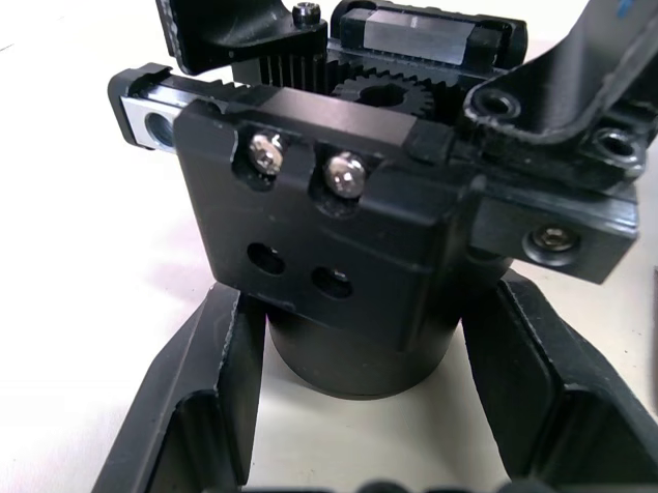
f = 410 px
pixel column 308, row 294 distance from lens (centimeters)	6
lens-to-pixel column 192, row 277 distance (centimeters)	11
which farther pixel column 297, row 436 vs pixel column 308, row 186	pixel column 297, row 436
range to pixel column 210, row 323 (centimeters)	7
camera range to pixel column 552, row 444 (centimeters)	6
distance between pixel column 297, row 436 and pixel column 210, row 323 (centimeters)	4
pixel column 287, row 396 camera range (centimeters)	9
